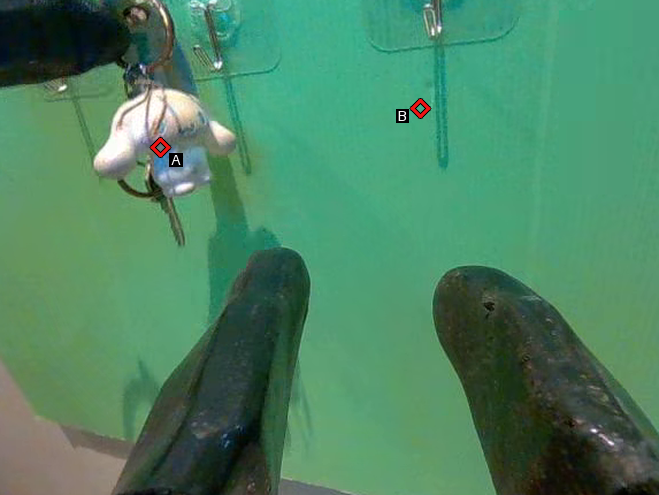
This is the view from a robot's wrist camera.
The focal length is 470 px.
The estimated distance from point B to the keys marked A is 9.5 cm.
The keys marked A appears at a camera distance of 16.1 cm.
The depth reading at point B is 17.3 cm.
